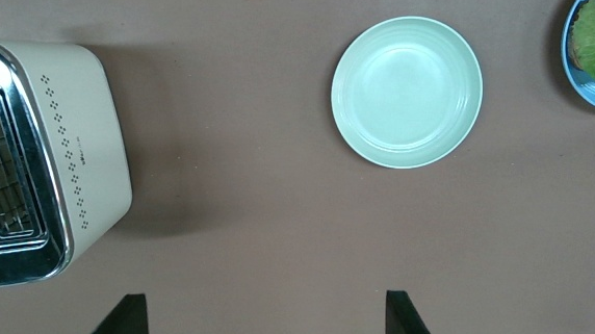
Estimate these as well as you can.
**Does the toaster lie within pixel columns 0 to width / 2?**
Yes

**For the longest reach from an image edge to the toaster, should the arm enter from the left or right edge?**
Right

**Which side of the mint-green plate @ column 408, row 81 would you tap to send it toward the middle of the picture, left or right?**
Right

